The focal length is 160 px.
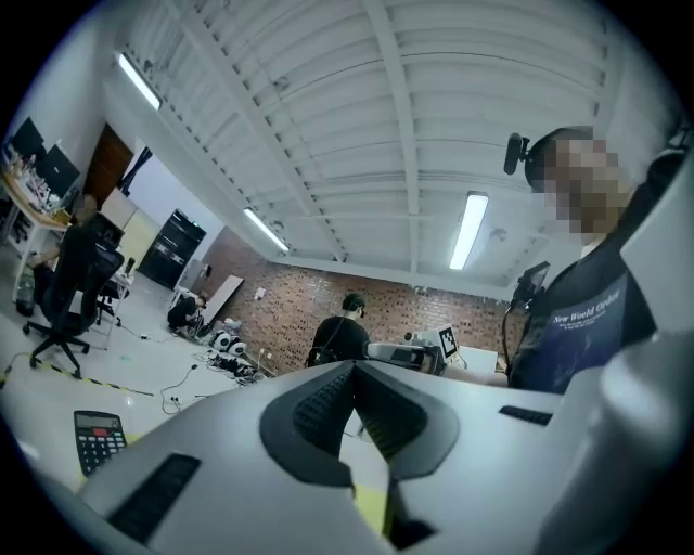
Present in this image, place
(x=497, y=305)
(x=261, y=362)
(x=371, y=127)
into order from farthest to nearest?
(x=261, y=362)
(x=497, y=305)
(x=371, y=127)

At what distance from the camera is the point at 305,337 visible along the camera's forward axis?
9.732 ft

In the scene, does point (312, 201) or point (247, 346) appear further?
point (247, 346)

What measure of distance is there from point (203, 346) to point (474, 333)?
473.6 centimetres

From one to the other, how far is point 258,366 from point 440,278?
3.92 metres

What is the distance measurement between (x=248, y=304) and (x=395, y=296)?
11.658 ft

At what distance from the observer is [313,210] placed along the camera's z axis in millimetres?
2439

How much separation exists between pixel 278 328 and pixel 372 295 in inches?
82.01

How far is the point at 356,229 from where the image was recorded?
270.5 cm

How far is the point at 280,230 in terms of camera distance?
11.352 feet

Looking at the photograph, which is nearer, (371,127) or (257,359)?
(371,127)

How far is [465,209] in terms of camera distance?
1215 mm

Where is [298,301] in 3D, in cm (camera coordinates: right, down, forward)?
(-108.0, 48.0, 339.9)

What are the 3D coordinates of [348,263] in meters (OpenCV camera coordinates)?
(-0.018, -0.331, 3.483)

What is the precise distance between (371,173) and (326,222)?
1.27 metres

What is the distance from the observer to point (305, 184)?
2118mm

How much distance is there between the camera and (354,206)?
224.0 cm

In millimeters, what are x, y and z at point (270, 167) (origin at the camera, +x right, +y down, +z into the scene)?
(-1133, -1614, 1962)

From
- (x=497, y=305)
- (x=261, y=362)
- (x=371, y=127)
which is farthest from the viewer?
(x=261, y=362)

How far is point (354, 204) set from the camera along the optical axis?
2.21 m

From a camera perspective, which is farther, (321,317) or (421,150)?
(321,317)

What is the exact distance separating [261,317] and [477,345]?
4.23m

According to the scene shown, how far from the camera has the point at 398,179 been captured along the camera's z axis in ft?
5.39
